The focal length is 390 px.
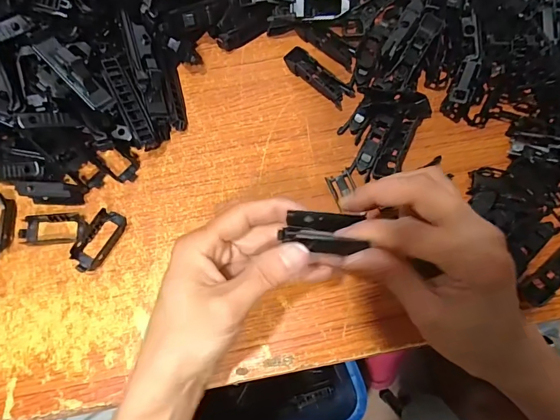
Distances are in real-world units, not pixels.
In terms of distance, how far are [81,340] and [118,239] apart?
0.259 feet

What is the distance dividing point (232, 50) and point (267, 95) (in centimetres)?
5.8

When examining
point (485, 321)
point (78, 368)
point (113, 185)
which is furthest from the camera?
point (113, 185)

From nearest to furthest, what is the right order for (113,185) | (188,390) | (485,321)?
(485,321) → (188,390) → (113,185)

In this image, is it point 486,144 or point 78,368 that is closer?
point 78,368

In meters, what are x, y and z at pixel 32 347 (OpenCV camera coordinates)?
(-0.184, 0.102, 0.293)

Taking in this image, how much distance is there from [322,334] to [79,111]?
0.251 metres

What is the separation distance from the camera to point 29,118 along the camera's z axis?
0.299 meters

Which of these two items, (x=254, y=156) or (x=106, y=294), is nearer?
(x=106, y=294)

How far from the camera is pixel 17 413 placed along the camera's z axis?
28.0cm

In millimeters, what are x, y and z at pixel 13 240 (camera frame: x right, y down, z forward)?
(-212, 24, 314)

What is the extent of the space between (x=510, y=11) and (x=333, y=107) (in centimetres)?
16.9

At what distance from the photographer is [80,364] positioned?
290 mm

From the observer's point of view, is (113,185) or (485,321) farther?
(113,185)

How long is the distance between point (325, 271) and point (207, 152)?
0.524ft

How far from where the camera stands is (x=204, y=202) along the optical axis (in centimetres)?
32.7

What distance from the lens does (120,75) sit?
32.3 centimetres

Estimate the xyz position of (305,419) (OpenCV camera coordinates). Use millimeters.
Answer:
(43, 350, 658)

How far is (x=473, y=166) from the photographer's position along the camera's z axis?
330 mm

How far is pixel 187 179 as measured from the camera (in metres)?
0.332

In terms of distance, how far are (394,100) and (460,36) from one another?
7.8 centimetres

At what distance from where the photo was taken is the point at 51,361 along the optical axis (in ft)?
0.952

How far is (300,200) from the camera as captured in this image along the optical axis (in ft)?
1.066
